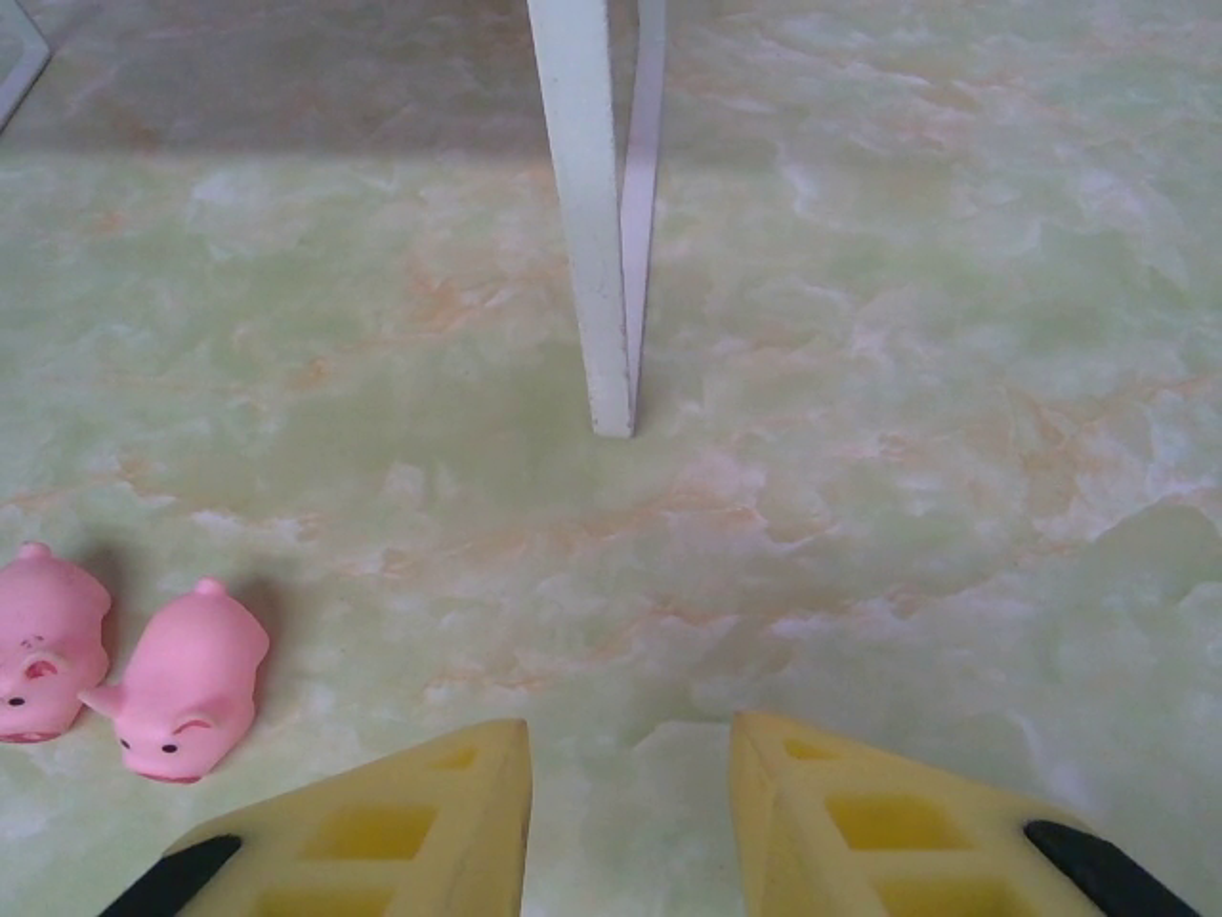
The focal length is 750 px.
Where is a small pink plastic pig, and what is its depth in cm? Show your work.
Location: (180, 707)
Edge pixels: (139, 640), (239, 740)
Size in pixels = √((239 - 139)² + (740 - 640)²) = 141 px
True size ≈ 3.6 cm
Distance = focal length × true size / size in pixels = 750 × 3.6 / 141 = 19.1 cm
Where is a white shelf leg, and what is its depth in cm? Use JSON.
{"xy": [608, 234], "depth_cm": 15.4}
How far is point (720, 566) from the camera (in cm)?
21.5
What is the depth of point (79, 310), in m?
0.270
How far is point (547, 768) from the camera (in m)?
0.191
